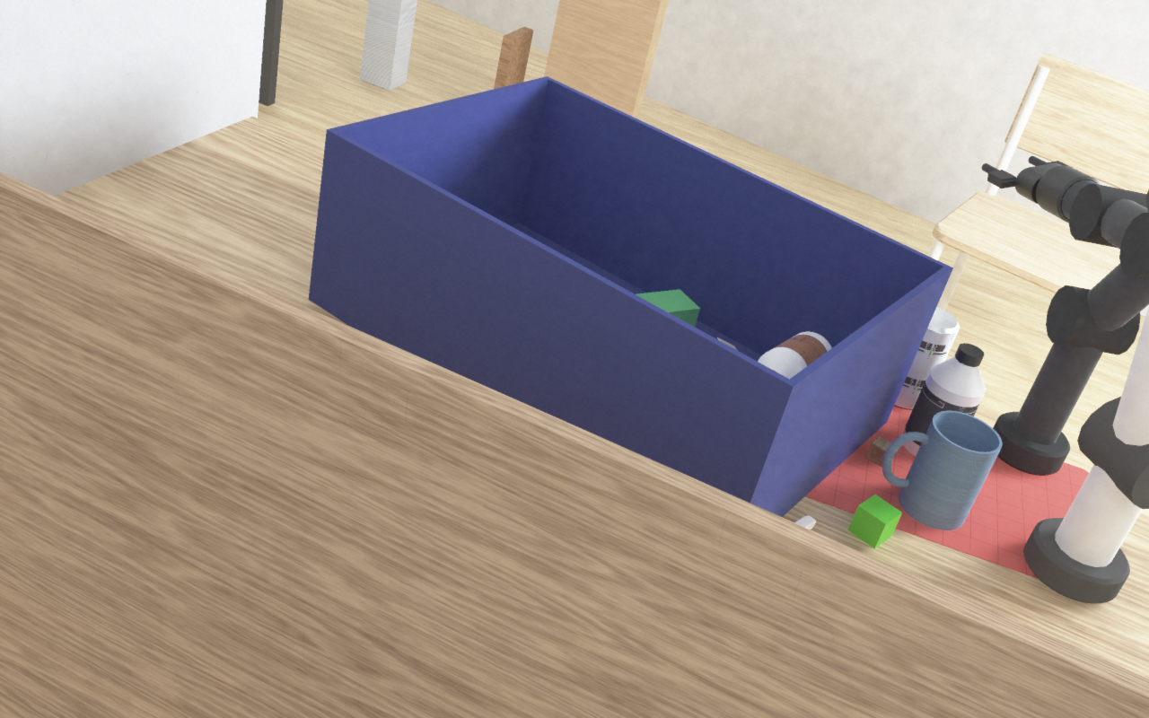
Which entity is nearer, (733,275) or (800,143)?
(733,275)

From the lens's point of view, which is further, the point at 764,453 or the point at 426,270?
the point at 426,270

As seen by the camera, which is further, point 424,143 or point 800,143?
point 800,143

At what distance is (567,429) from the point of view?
37.06 inches

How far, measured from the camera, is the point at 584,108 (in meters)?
1.586

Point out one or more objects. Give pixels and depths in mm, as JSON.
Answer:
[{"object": "cube", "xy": [877, 450], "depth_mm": 1387}, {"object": "block", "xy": [874, 521], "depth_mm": 1251}]

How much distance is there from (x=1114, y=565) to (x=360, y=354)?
0.827 meters

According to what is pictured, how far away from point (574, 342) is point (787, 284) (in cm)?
39.6

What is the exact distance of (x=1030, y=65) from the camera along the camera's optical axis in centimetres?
387.7

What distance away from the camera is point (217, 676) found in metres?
1.249

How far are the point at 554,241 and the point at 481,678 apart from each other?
2.493 ft

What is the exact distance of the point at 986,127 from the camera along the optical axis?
13.203ft

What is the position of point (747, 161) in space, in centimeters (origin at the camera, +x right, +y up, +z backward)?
(62.8, 71.6, -435.6)

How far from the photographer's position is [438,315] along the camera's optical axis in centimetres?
131.0

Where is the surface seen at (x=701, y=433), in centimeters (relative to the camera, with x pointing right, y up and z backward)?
(12.1, -7.2, -114.6)

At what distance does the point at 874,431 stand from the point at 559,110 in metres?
0.592

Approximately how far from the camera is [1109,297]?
1.311m

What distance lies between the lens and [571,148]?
162.0 centimetres
